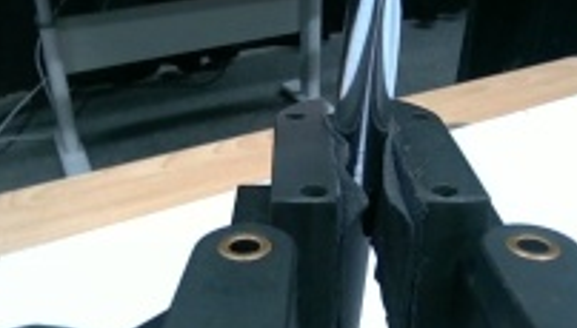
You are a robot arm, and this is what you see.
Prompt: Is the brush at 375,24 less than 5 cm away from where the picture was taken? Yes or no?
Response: no

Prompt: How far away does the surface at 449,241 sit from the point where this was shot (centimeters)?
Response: Roughly 8.3 cm from the viewpoint.

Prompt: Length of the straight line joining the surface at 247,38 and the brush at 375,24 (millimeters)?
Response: Approximately 1831 mm.

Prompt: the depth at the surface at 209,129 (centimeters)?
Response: 189.4 cm from the camera.

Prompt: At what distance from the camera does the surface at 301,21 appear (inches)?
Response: About 73.8 in.

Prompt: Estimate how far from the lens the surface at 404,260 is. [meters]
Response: That's 0.088 m.

